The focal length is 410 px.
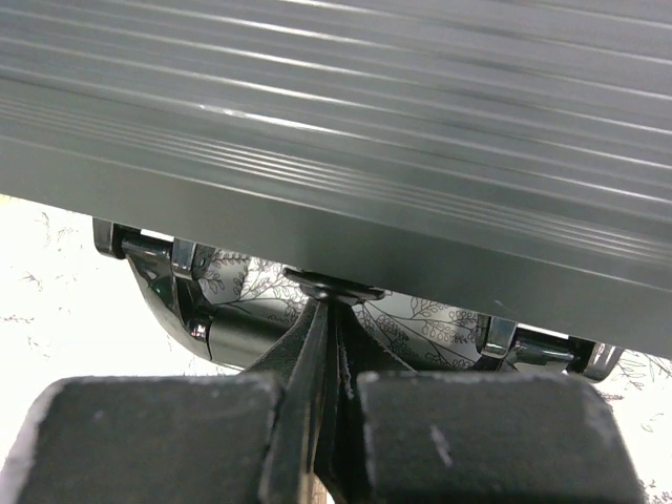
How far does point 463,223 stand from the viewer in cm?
6.4

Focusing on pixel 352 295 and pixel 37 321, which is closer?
pixel 352 295

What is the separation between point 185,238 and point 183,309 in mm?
74

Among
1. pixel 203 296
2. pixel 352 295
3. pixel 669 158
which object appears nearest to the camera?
pixel 669 158

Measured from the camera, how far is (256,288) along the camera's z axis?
0.170 m

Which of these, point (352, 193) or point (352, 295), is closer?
point (352, 193)

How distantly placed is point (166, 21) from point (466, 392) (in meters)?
0.072

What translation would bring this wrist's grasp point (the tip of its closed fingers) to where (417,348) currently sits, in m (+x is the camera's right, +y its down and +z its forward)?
(0.035, 0.020, 0.014)

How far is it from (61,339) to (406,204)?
18.5 cm

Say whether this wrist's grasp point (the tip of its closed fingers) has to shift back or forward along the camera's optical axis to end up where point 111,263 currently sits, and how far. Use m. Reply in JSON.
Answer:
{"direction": "forward", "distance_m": 0.029}

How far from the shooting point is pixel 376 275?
7.2 centimetres

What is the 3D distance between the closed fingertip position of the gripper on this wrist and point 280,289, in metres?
0.028

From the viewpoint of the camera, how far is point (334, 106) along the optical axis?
66mm

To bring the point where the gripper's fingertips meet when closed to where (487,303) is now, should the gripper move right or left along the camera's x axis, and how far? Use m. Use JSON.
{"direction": "right", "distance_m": 0.028}

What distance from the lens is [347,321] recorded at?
10.9cm

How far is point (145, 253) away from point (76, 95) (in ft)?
0.211

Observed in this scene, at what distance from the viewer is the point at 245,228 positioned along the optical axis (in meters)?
0.072

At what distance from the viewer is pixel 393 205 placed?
0.216 ft

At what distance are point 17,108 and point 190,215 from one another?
0.118ft

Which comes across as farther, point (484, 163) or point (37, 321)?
point (37, 321)

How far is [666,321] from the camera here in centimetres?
6.3

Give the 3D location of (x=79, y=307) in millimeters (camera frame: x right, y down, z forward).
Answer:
(-113, 24, 181)

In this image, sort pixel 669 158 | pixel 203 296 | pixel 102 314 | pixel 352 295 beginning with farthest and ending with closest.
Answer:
pixel 102 314 → pixel 203 296 → pixel 352 295 → pixel 669 158

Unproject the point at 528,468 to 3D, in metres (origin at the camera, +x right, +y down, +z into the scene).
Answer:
(0.014, 0.016, 0.029)

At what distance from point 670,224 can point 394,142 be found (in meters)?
0.043

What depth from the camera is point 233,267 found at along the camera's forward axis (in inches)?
6.74

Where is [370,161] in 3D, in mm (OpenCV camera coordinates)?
(6, -15, 66)
